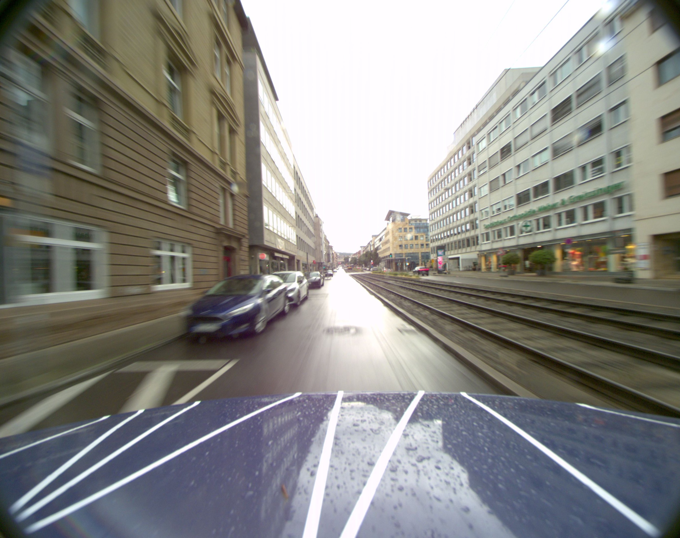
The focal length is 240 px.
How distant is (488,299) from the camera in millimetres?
11428

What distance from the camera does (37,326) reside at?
4.69 meters

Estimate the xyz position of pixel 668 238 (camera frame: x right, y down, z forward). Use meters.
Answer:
(18.84, -1.92, 13.76)

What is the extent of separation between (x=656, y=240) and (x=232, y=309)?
76.3 feet

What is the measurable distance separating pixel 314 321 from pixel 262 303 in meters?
2.08

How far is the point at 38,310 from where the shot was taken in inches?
192

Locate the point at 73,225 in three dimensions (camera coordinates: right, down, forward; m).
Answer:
(-6.15, -1.06, 5.49)

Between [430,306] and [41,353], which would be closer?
[41,353]

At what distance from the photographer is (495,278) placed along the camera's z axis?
968 inches

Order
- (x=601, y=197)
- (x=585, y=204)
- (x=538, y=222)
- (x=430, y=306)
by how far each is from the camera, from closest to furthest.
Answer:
(x=430, y=306) < (x=601, y=197) < (x=585, y=204) < (x=538, y=222)

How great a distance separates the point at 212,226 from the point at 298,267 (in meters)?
21.4

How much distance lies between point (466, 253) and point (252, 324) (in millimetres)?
55479

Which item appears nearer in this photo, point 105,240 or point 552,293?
point 105,240

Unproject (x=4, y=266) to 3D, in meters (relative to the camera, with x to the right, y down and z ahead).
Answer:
(-6.15, -0.10, 4.36)

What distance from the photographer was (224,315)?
5220mm

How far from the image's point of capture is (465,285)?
57.7ft

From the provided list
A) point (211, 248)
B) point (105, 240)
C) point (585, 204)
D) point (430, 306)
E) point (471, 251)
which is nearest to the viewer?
point (105, 240)

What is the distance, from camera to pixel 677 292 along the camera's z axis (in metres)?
10.7

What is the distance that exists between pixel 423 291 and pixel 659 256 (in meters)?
13.8

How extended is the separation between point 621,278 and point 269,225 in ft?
85.2

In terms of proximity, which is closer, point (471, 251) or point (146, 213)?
point (146, 213)

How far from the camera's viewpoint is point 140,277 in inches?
285

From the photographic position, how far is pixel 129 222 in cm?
696
